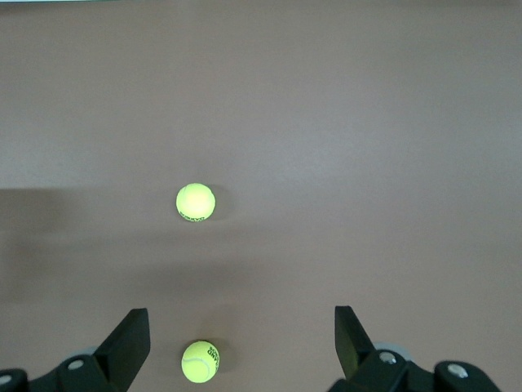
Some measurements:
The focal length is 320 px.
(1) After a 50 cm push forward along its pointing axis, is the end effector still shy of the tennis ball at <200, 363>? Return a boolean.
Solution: false
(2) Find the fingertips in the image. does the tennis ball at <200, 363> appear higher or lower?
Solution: In the image, the tennis ball at <200, 363> appears lower than the fingertips.
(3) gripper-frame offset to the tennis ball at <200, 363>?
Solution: Move the gripper 0.094 m left, 0.267 m down and 0.348 m forward.
